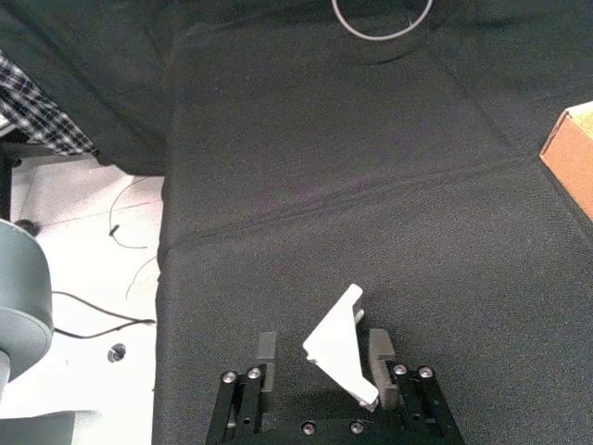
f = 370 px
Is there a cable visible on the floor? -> Yes, there is.
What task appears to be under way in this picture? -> A gripper appears to be picking up or holding a white object.
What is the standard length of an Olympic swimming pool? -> 50 metres.
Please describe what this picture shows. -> The picture shows a white, angular object at the jaws of a gripper above a dark cloth-covered surface, with part of a cardboard box at the right and a pale floor with cables at the left.
Depth to the spot at pixel (x=91, y=204), please. Answer in millimeters. Answer in JSON. -> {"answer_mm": 1316}
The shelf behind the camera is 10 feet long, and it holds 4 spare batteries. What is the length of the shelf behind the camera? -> The shelf behind the camera is 10 feet long.
Could you estimate how much farther the spot at pixel (x=41, y=131) is from the camera than the point at (x=339, y=355)? Answer in millimeters. Answer in JSON. -> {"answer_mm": 901}
Tell me if the spot at pixel (x=575, y=152) is farther away than the spot at pixel (x=18, y=178). Answer in JSON. -> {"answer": false}
